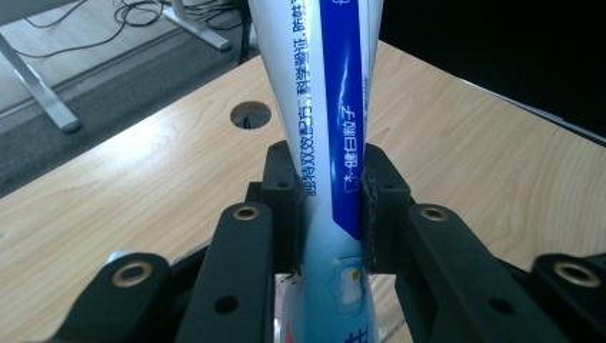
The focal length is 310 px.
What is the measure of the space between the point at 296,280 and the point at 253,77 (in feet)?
1.194

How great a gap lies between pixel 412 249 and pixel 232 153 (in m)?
0.286

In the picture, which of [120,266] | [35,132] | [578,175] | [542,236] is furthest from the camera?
[35,132]

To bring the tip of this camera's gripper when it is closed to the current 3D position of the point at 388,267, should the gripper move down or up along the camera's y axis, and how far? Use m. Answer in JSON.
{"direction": "down", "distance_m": 0.024}

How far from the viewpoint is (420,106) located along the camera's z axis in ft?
1.275

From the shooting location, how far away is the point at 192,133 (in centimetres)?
35.3

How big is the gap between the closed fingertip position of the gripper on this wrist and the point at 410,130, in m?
0.282

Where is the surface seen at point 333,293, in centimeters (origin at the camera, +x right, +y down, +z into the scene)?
(0.8, 3.4, 8.6)

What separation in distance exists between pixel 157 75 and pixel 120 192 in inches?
47.46

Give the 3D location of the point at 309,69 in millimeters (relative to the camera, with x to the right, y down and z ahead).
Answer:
(2, -26, 80)

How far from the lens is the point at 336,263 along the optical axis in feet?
0.281

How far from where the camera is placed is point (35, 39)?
4.747ft

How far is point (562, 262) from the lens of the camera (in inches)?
2.47

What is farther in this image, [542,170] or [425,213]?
[542,170]

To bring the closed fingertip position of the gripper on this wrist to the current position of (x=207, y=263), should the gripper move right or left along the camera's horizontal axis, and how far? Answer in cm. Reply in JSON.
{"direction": "left", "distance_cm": 2.8}

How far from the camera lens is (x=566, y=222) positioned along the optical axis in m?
0.299

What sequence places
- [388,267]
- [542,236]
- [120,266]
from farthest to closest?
[542,236] > [388,267] > [120,266]

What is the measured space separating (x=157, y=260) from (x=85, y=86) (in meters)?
1.548

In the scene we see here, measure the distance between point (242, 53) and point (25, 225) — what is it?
1.260 meters

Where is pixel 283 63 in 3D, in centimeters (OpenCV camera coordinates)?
(-0.5, -2.8, 8.1)

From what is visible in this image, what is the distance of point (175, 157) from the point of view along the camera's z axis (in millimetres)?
331

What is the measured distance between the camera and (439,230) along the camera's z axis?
0.070m

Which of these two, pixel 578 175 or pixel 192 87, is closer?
pixel 578 175

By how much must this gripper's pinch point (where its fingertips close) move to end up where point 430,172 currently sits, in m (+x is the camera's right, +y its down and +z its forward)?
(0.126, -0.001, 0.217)

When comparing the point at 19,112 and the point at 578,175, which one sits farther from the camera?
the point at 19,112

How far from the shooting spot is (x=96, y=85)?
4.221 feet

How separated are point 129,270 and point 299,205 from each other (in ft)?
0.144
